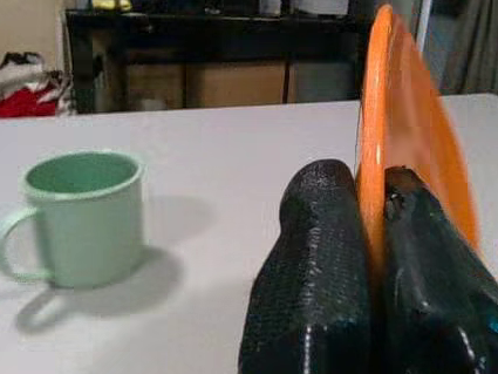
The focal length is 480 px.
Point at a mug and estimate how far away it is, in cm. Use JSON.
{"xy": [84, 209], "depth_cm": 33.4}
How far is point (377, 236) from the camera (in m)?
0.075
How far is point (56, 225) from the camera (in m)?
0.333
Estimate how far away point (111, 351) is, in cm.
30.9
